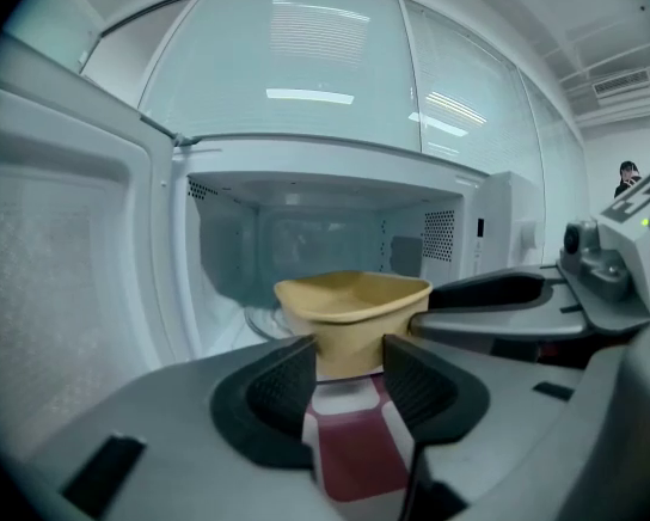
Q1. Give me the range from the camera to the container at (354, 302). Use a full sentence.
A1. The depth of the container at (354, 302) is 7.4 inches.

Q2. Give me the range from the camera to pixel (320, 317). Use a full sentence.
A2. The depth of pixel (320, 317) is 4.0 inches.

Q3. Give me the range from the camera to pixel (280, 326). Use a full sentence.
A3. The depth of pixel (280, 326) is 9.9 inches.

